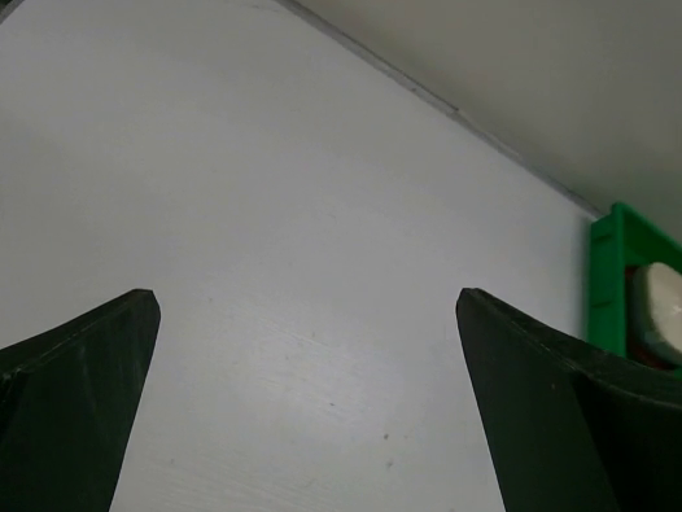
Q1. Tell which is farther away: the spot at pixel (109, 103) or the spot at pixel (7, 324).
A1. spot at pixel (109, 103)

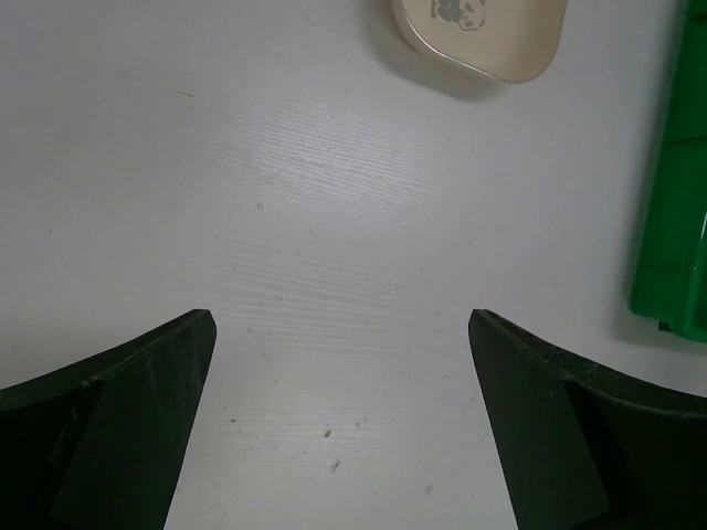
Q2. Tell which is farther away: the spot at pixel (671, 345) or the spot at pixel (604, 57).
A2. spot at pixel (671, 345)

